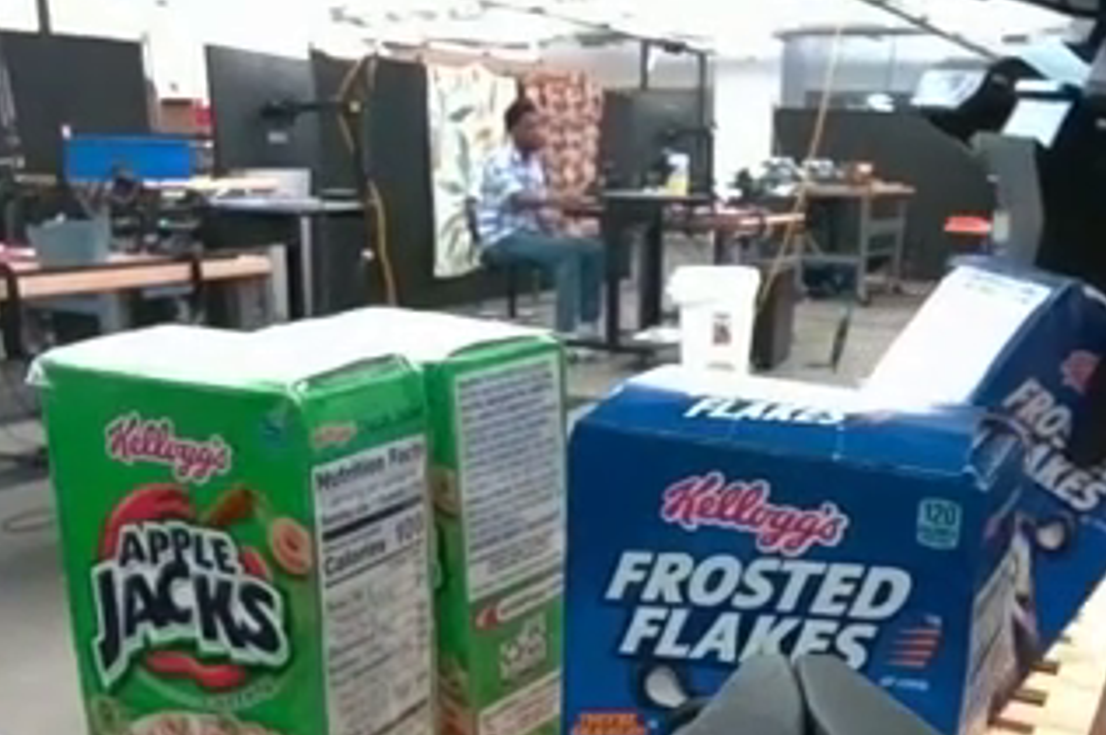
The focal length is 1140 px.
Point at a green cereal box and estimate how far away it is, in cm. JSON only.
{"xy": [239, 453], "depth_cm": 23.0}
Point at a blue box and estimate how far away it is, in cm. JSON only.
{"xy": [789, 509], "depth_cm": 19.0}
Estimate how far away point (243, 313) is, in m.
4.252
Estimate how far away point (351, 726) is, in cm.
24.9
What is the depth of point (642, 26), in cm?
516.8
